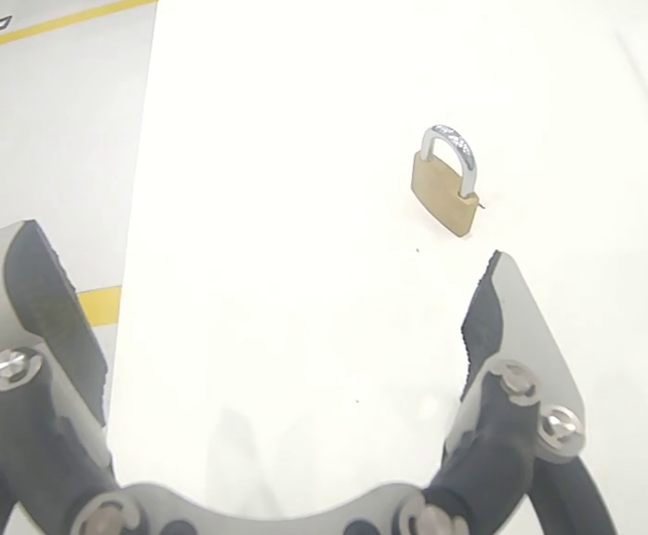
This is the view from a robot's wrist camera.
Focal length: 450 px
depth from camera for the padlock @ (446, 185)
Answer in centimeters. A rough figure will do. The padlock @ (446, 185) sits about 24 cm away.
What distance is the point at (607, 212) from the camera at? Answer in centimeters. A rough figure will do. 26 cm, roughly.
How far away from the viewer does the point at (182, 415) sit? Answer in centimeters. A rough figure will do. Roughly 23 cm from the viewpoint.
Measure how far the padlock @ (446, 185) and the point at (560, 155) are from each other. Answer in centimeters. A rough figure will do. About 9 cm.
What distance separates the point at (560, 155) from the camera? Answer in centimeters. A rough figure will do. About 28 cm.
